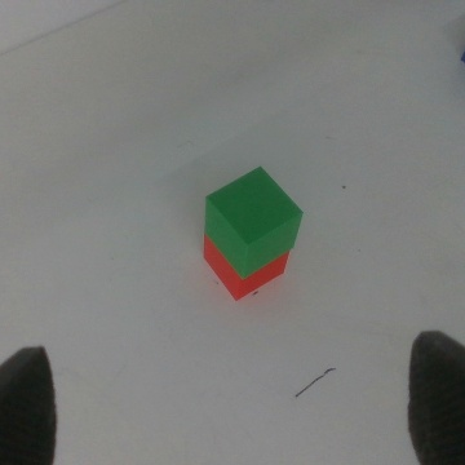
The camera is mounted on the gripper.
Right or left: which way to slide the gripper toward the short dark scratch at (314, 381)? For the short dark scratch at (314, 381), it's right.
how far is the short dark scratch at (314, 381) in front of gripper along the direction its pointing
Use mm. It's 269 mm.
